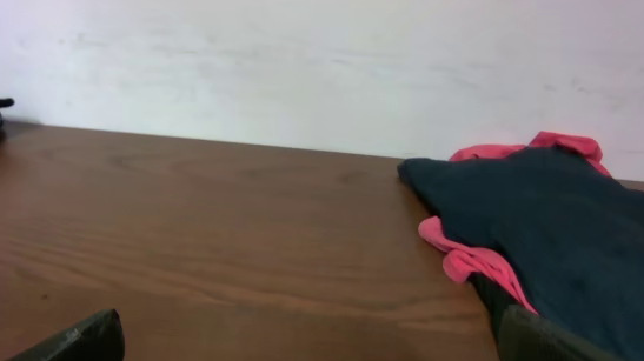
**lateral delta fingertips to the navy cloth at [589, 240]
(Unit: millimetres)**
right 262

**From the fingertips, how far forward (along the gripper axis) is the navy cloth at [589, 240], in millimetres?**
236

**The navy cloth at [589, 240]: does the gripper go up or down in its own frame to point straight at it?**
down

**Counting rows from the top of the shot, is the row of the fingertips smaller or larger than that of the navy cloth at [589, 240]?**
larger

